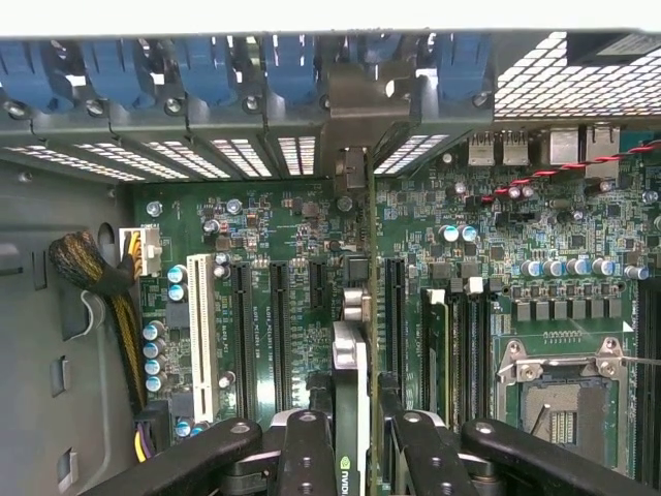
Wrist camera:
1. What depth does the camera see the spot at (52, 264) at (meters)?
0.155 m
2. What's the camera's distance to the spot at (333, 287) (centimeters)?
21.9 cm
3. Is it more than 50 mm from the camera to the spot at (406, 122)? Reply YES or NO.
YES
